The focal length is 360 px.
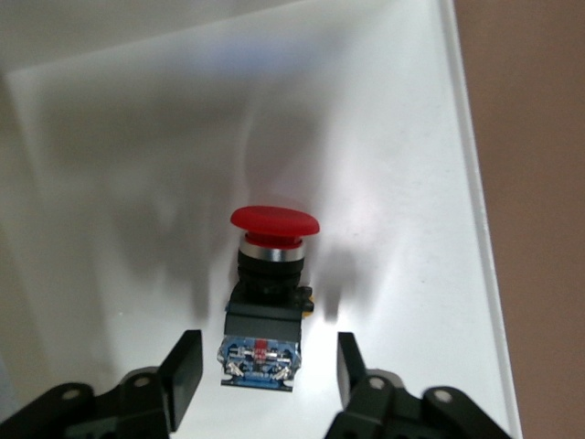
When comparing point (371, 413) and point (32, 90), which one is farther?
point (32, 90)

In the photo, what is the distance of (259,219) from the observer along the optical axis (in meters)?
0.155

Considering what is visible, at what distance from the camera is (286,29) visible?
0.167 m

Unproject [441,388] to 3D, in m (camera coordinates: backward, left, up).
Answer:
(-0.107, -0.045, -0.051)

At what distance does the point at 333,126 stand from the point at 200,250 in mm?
91

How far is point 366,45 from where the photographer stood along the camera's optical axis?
0.549 ft

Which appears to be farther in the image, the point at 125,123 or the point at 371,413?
the point at 125,123

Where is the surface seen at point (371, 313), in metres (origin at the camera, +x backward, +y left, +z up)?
(-0.184, -0.040, -0.048)

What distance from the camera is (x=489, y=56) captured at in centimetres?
16.8

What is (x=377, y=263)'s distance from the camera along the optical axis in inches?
7.12

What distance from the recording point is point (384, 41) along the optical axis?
167mm

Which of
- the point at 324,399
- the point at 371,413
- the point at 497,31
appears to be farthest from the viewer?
the point at 324,399

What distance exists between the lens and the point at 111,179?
177 millimetres

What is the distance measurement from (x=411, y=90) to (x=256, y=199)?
0.092 meters

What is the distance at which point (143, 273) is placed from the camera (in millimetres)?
183

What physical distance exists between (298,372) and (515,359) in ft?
0.383

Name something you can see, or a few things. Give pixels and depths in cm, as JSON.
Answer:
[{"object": "drawer floor", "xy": [393, 165], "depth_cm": 17.4}, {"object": "red button", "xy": [268, 265], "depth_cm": 15.4}]

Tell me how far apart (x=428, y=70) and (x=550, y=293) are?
0.130 m
